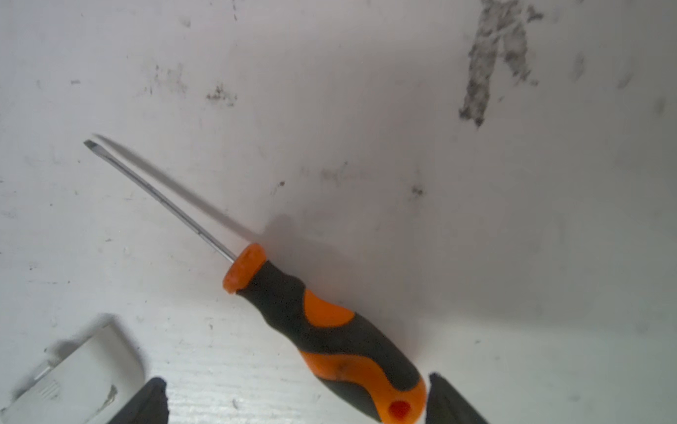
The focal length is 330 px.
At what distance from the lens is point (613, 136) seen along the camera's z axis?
13.9cm

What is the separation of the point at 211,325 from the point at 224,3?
11.9cm

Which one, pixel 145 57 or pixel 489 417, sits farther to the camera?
pixel 489 417

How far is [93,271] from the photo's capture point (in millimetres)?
123

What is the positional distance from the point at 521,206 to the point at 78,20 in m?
0.186

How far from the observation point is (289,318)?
4.59 inches

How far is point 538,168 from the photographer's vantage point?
0.138 m

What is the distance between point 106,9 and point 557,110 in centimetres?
17.8

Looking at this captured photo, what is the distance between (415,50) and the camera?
13.0 centimetres

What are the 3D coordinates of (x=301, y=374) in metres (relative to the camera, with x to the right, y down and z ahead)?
(-0.016, 0.061, 0.134)

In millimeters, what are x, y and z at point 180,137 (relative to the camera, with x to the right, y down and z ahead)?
(-63, -27, 124)

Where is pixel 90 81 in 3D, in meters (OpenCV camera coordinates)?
(-0.098, -0.048, 0.119)

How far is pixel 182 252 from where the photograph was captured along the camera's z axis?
0.415 ft

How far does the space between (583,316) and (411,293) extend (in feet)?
0.220

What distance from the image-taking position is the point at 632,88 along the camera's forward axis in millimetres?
139

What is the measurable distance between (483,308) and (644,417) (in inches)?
2.96

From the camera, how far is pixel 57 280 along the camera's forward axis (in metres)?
0.122

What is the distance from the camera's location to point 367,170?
131 mm

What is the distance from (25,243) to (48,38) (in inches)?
3.05
